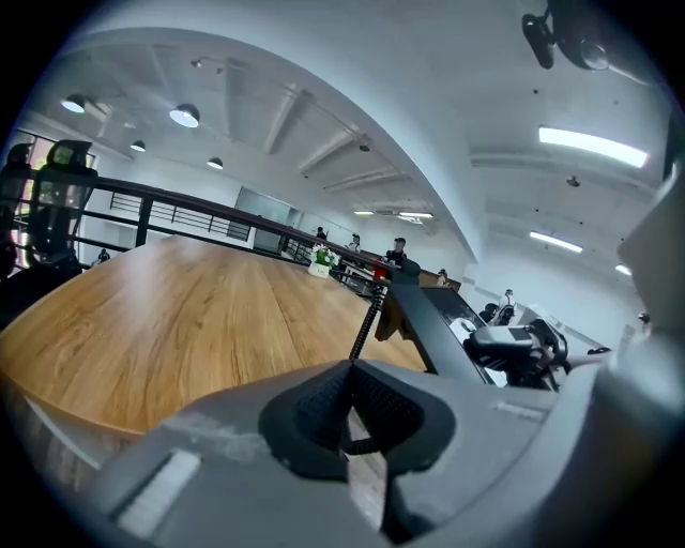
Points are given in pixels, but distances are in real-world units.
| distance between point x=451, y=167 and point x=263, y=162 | 5.24 meters |
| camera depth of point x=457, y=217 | 2.19 meters |
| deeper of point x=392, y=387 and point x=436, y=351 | point x=436, y=351 |
